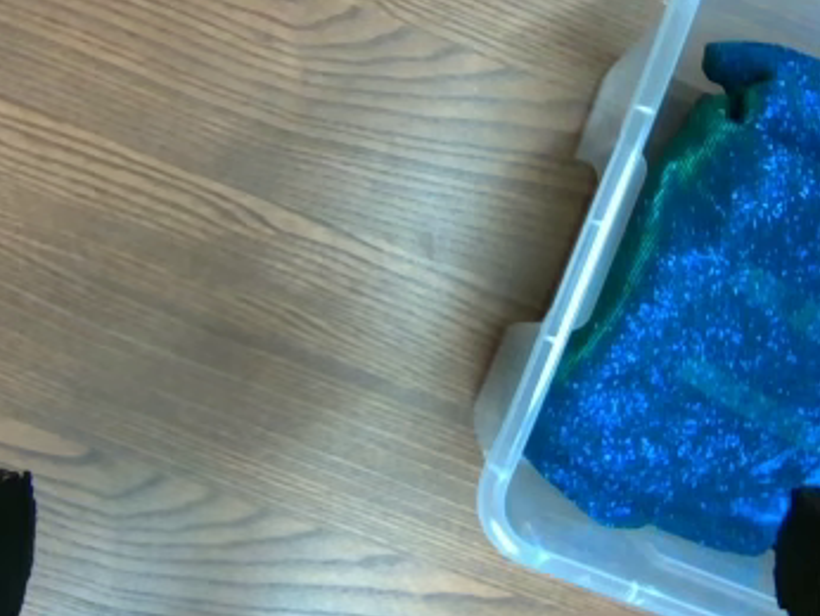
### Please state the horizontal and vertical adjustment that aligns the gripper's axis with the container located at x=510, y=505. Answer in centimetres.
right by 4.5 centimetres, down by 16.3 centimetres

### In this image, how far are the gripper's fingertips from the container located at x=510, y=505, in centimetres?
23.7 centimetres

